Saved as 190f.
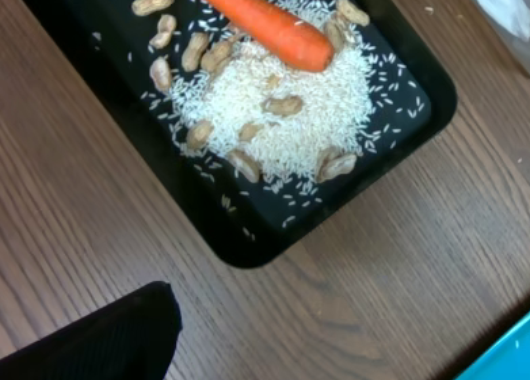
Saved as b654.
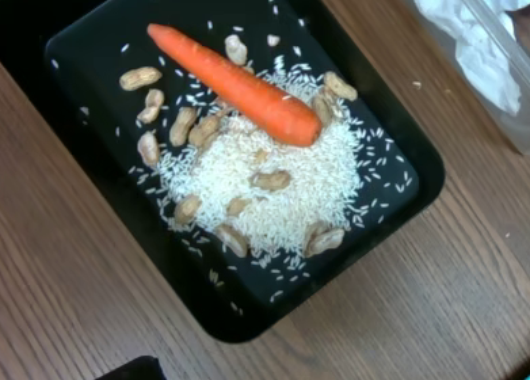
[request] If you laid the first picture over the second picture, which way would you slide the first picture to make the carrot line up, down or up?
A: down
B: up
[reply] A
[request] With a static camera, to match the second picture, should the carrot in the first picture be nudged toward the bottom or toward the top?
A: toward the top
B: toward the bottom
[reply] B
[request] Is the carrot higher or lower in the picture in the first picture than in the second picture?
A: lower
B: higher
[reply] B
